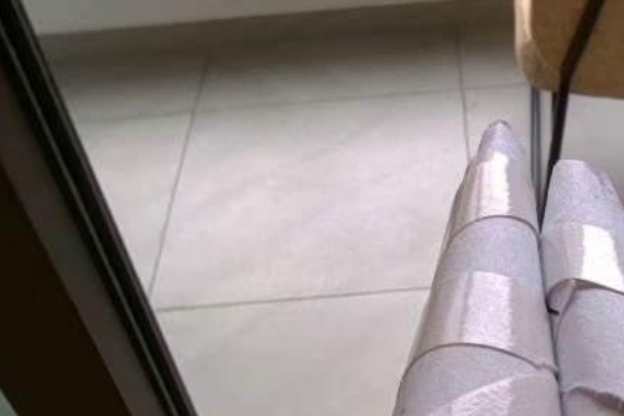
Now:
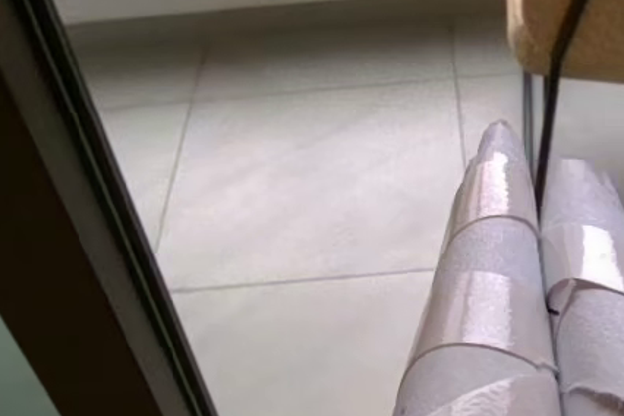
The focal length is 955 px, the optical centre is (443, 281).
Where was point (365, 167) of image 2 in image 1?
[370, 181]
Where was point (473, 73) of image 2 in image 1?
[480, 85]
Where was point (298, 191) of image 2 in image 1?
[301, 205]
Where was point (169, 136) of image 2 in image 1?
[170, 149]
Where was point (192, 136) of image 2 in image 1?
[194, 149]
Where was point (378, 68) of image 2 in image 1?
[384, 78]
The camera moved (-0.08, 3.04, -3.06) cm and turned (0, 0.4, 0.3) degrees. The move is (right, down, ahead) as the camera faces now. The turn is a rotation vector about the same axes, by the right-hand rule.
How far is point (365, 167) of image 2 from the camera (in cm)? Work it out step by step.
Match in image 1: (370, 181)
Lens distortion: small
With the camera's turn undone = (370, 181) rotated by (0, -0.4, -0.3) degrees = (363, 181)
Disparity in y = 181 - 167 = 14 px
Pixels from centre = 181 - 281 = -100 px
Depth = (focal length * move down - pixels from centre * move ahead) / disparity = (955 * 3.04 - (-100) * (-3.06)) / 14 = (2903.2 - 306) / 14 = 2597.2 / 14 = 185.5 cm
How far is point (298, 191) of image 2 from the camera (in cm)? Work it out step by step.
Match in image 1: (301, 205)
Lens distortion: small
With the camera's turn undone = (301, 205) rotated by (0, -0.4, -0.3) degrees = (294, 206)
Disparity in y = 206 - 191 = 15 px
Pixels from centre = 206 - 281 = -75 px
Depth = (focal length * move down - pixels from centre * move ahead) / disparity = (955 * 3.04 - (-75) * (-3.06)) / 15 = (2903.2 - 229.5) / 15 = 2673.7 / 15 = 178.2 cm
